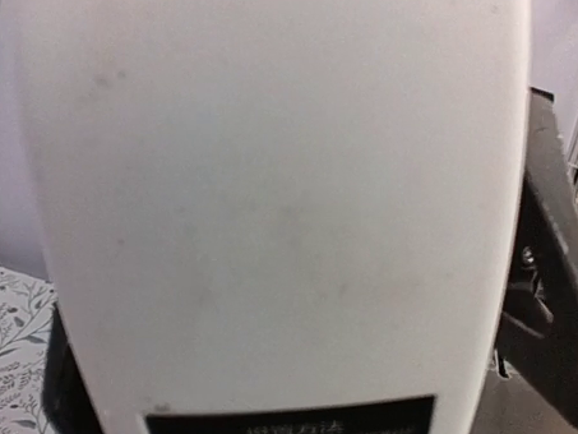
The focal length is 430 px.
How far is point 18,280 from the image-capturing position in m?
0.662

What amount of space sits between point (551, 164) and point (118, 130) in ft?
0.273

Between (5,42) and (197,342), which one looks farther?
(5,42)

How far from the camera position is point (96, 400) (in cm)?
4.8

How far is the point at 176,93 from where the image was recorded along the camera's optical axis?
0.039 metres

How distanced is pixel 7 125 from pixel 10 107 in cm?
3.4

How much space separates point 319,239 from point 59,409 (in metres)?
0.046

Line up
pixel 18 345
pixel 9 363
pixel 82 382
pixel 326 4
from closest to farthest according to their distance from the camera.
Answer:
pixel 326 4 < pixel 82 382 < pixel 9 363 < pixel 18 345

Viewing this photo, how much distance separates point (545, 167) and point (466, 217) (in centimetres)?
5.2

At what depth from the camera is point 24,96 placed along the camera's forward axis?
3.8cm

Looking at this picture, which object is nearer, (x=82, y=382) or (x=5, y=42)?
(x=82, y=382)

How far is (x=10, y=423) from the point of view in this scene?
394mm

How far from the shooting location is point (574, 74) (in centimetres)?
56.4

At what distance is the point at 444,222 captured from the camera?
4.3 cm

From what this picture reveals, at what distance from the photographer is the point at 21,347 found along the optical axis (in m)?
0.516

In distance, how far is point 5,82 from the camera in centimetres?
64.6

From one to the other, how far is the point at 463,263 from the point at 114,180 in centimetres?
3.7

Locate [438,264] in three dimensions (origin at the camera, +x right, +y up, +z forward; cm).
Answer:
(1.6, -0.5, 4.4)

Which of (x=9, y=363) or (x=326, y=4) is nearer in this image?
(x=326, y=4)

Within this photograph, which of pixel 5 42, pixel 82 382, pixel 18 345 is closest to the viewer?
pixel 82 382

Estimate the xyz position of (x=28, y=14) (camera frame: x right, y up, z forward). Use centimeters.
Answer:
(-2.6, 2.1, 3.6)

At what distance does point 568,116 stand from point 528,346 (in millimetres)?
670

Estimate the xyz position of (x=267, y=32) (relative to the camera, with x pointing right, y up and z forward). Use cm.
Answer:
(-0.2, 1.7, 3.7)
